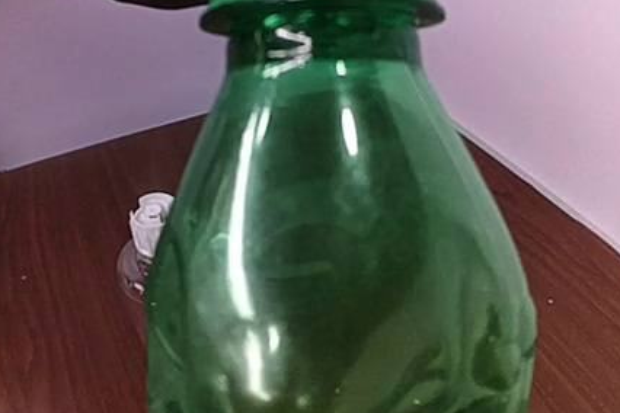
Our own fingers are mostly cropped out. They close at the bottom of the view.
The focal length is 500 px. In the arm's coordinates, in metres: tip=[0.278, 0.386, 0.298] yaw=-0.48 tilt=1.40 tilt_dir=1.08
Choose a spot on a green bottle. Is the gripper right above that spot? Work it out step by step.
Green bottle: at (342, 310)
Where the gripper would land: (326, 410)
Gap right in the image ≈ -0.002 m
Gap up in the image ≈ -0.016 m, after correcting for the viewing angle (in raw pixels, the point is above the landing spot)
Image right, in the arm's axes = (cos(yaw), sin(yaw)) = (cos(-0.48), sin(-0.48)) = (0.887, -0.462)
Image up, in the arm's axes = (-sin(yaw), cos(yaw)) = (0.462, 0.887)
Move = gap right * image right + gap up * image up = -0.002 * (0.887, -0.462) + (-0.016) * (0.462, 0.887) = (-0.009, -0.013) m
Target = tip + move = (0.278, 0.386) + (-0.009, -0.013) = (0.269, 0.373) m
Distance to move = sqrt((-0.009)^2 + (-0.013)^2) = 0.016 m
Lined up (within 0.02 m)? 0.016 < 0.02, so yes
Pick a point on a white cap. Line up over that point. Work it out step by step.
White cap: at (147, 221)
Where the gripper would land: (326, 410)
Gap right in the image ≈ -0.098 m
Gap up in the image ≈ 0.158 m
Image right, in the arm's axes = (cos(yaw), sin(yaw)) = (cos(-0.48), sin(-0.48)) = (0.887, -0.462)
Image up, in the arm's axes = (-sin(yaw), cos(yaw)) = (0.462, 0.887)
Move = gap right * image right + gap up * image up = -0.098 * (0.887, -0.462) + 0.158 * (0.462, 0.887) = (-0.014, 0.185) m
Target = tip + move = (0.278, 0.386) + (-0.014, 0.185) = (0.264, 0.571) m
Distance to move = sqrt((-0.014)^2 + 0.185^2) = 0.186 m
Lined up before moving (within 0.02 m)? 0.186 >= 0.02, so no
